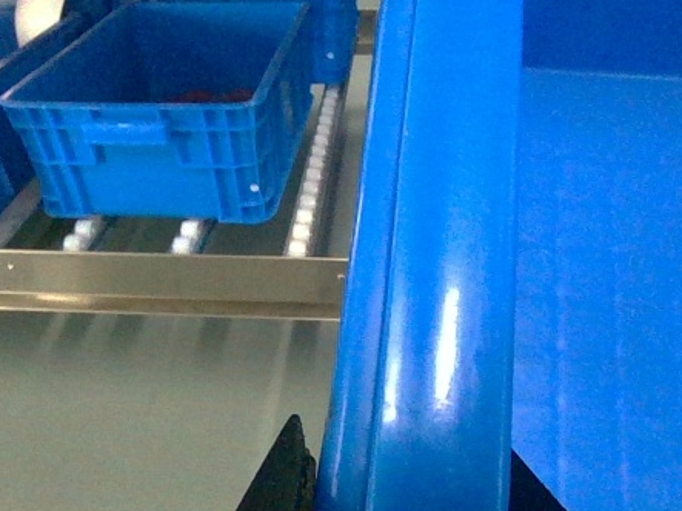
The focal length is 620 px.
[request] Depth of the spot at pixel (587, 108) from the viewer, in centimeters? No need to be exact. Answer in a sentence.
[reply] The spot at pixel (587, 108) has a depth from the camera of 27 cm.
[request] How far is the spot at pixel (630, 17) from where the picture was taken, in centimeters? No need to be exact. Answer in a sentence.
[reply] The spot at pixel (630, 17) has a depth from the camera of 25 cm.
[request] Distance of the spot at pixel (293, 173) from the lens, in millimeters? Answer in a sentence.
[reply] The range from the camera to the spot at pixel (293, 173) is 954 mm.
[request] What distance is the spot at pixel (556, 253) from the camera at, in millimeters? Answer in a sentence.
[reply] Relative to the camera, the spot at pixel (556, 253) sits at a depth of 249 mm.
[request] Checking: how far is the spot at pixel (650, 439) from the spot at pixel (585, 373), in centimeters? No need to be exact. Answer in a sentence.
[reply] The vector from the spot at pixel (650, 439) to the spot at pixel (585, 373) has a length of 3 cm.
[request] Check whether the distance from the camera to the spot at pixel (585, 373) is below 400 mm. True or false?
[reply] true
